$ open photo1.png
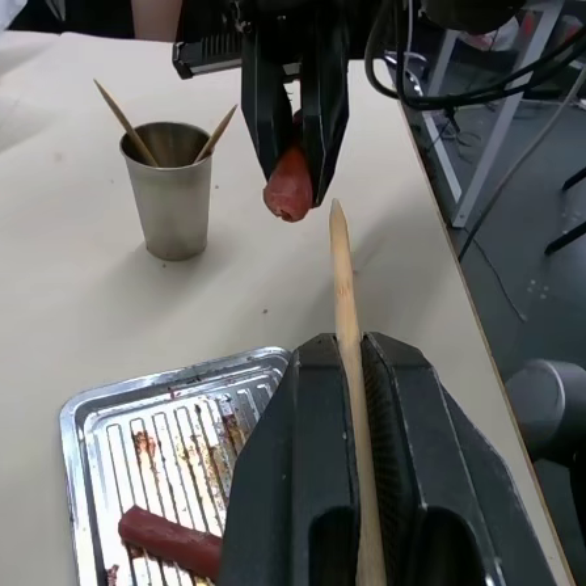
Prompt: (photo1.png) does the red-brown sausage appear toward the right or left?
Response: left

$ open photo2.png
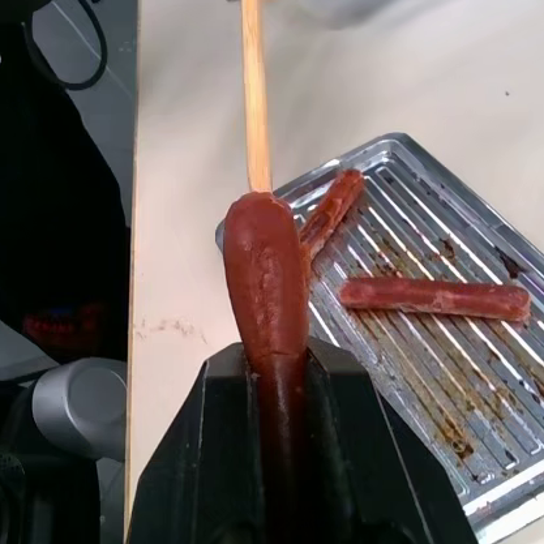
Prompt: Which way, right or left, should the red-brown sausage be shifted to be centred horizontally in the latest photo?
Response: left

